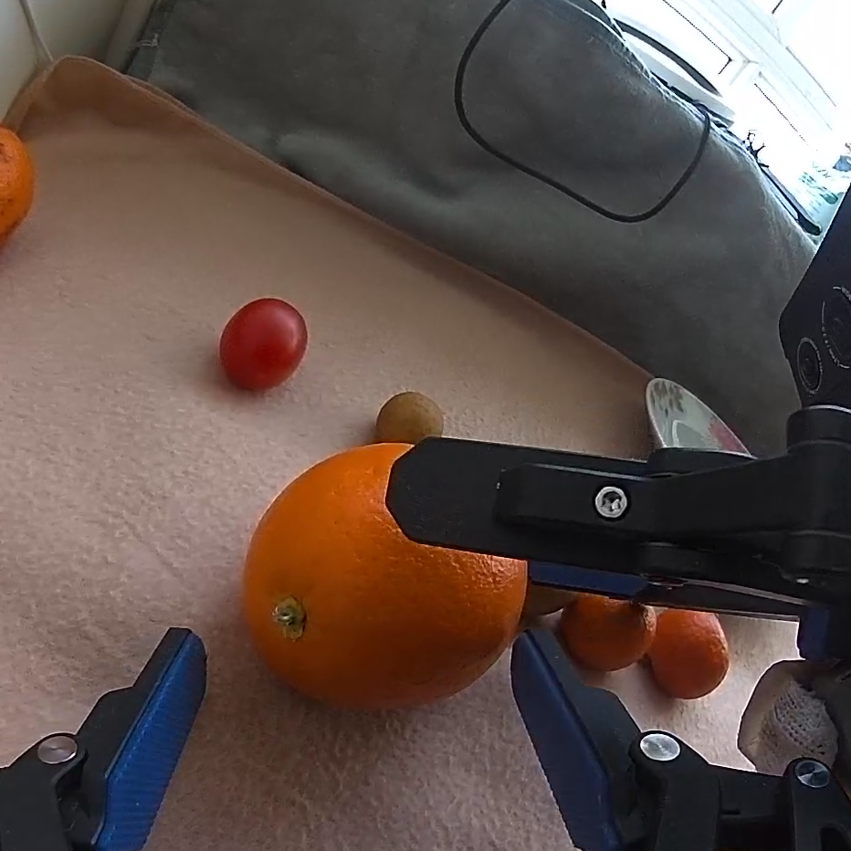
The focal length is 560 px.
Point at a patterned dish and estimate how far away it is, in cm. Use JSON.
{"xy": [691, 423], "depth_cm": 36.0}
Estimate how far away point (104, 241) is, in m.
0.204
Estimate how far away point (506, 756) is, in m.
0.148
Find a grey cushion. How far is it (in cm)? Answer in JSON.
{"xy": [417, 67], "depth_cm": 25.0}
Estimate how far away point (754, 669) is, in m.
0.250
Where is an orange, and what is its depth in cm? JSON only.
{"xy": [372, 587], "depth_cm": 10.1}
